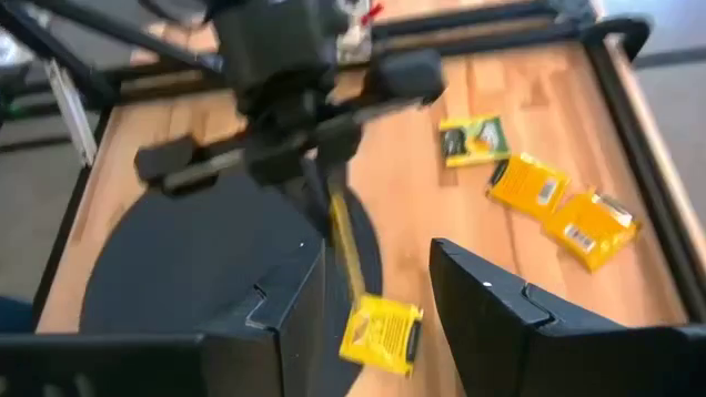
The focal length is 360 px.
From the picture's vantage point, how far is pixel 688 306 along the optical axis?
13.09 inches

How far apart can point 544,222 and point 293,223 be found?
0.29 metres

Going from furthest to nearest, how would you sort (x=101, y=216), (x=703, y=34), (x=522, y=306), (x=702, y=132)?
(x=703, y=34) > (x=702, y=132) > (x=101, y=216) > (x=522, y=306)

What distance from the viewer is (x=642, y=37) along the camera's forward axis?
17.65 inches

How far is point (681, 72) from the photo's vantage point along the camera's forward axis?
1362mm

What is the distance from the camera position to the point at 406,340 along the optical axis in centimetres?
35.8

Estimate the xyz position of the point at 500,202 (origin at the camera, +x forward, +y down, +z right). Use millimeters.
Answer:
(411, 4, 167)

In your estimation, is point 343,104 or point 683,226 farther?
point 683,226

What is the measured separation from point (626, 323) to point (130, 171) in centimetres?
64.0

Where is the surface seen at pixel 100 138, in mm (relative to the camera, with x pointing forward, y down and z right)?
(570, -98, -407)

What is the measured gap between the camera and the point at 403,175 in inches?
17.60

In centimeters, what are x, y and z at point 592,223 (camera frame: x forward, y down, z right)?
(37.8, 2.6, 25.1)

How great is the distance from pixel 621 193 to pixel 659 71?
4.640 feet

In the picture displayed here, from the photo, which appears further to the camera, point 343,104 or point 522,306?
point 343,104

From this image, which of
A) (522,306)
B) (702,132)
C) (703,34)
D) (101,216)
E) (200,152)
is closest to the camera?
(522,306)

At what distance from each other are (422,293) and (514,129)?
0.23m

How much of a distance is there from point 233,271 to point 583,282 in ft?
1.25

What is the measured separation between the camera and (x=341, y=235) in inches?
8.30

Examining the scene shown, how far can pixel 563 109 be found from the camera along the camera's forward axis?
0.45 m

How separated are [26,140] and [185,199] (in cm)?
38.2

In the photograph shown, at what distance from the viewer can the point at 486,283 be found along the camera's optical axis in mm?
76

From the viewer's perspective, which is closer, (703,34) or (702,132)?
(702,132)

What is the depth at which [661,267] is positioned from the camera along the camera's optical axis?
354 mm
